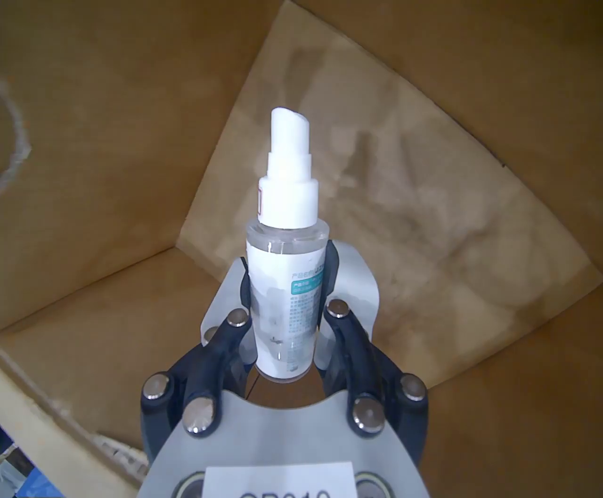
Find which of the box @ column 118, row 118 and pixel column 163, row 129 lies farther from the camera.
pixel column 163, row 129

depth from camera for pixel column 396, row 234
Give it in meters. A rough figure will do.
0.17 meters

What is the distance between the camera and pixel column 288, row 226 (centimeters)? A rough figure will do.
10 centimeters

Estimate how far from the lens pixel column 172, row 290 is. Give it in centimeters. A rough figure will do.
20 centimeters

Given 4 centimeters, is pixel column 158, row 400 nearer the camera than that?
no

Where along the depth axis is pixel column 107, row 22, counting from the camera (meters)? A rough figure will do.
0.07 meters

